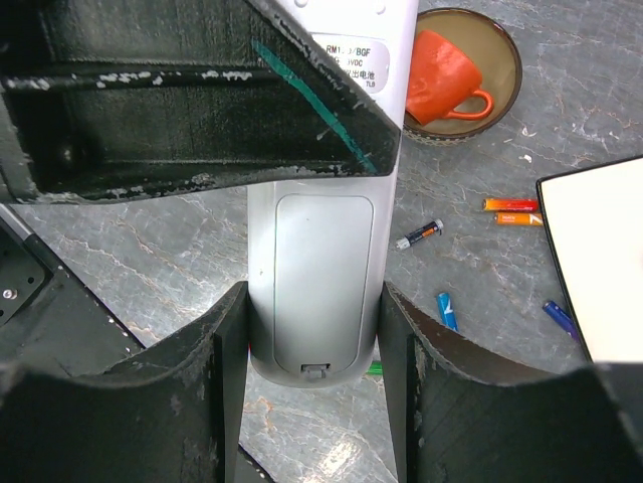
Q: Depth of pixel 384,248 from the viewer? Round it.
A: 12 centimeters.
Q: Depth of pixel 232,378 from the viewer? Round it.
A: 10 centimeters.
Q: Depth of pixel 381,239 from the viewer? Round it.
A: 12 centimeters.
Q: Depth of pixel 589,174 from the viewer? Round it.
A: 32 centimeters.
